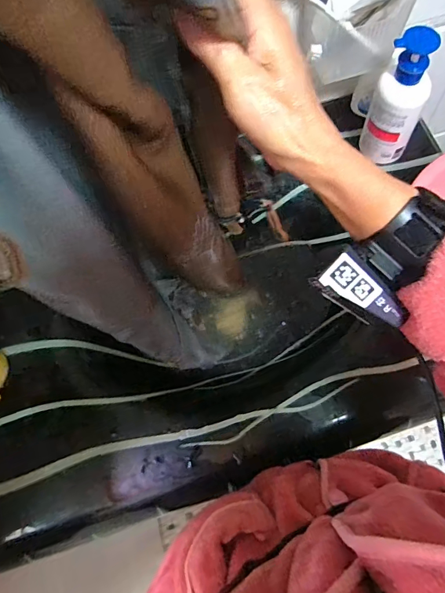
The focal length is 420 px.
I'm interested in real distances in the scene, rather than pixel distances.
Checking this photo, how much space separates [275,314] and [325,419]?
0.18 m

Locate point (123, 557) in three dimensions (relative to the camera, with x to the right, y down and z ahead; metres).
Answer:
(-0.182, 0.489, 0.858)

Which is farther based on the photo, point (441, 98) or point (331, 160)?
point (441, 98)

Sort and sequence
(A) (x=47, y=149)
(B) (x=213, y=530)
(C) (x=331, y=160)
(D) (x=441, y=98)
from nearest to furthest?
1. (A) (x=47, y=149)
2. (C) (x=331, y=160)
3. (B) (x=213, y=530)
4. (D) (x=441, y=98)

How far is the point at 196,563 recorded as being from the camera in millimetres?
376

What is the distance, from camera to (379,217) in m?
0.25

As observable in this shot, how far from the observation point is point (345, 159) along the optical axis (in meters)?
0.25

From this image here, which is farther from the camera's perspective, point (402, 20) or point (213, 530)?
point (402, 20)

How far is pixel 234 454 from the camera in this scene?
1.763ft

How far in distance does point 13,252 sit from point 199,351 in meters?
0.40

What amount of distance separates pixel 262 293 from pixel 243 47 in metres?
0.46

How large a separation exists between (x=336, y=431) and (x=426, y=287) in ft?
1.11

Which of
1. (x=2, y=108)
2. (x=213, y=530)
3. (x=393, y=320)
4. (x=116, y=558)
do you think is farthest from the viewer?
(x=116, y=558)

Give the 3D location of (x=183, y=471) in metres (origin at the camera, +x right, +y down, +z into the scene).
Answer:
(-0.045, 0.214, 0.544)

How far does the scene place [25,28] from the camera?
0.459ft

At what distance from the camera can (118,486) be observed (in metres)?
0.55

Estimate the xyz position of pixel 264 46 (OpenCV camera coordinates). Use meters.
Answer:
(0.024, -0.141, 0.222)

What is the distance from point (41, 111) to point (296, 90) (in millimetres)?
135

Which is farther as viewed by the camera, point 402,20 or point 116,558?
point 116,558

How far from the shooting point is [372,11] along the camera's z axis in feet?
1.44

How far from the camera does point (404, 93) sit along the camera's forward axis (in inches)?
19.95

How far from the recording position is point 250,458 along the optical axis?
1.764ft

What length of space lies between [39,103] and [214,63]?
9.9 centimetres
